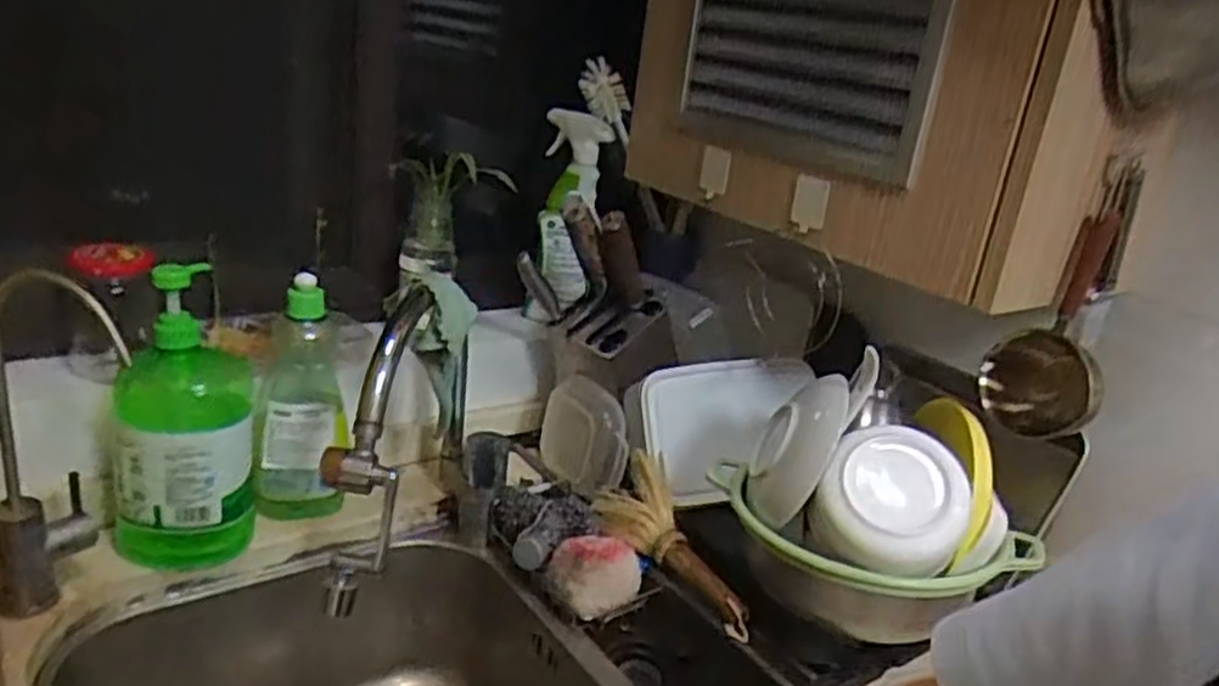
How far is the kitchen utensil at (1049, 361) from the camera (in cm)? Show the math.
Opposite edges: (1116, 155), (1061, 437)
True span: about 24.9 cm
Span in pixels = sqrt((1116 - 1061)^2 + (437 - 155)^2) = 287 px
Focal length: about 870 px
Depth = focal length * true span / span in pixels = 870 * 24.9 / 287 = 75.5 cm
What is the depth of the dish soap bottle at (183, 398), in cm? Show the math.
Opposite edges: (179, 262), (185, 570)
True span: about 27.6 cm
Span in pixels = sqrt((185 - 179)^2 + (570 - 262)^2) = 308 px
Depth = focal length * true span / span in pixels = 870 * 27.6 / 308 = 78.0 cm
